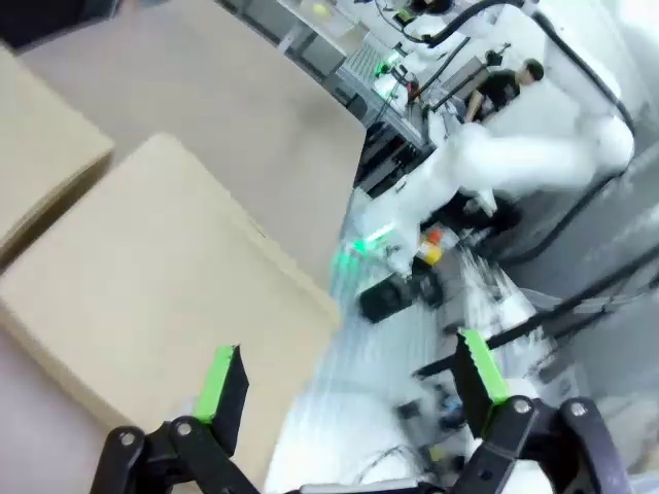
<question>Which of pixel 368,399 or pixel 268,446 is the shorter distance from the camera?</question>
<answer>Pixel 268,446.</answer>
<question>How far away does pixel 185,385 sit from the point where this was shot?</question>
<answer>Roughly 25.7 centimeters.</answer>
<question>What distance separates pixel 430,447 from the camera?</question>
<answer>Roughly 72.1 centimeters.</answer>
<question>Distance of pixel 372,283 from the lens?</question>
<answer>Roughly 89.9 centimeters.</answer>
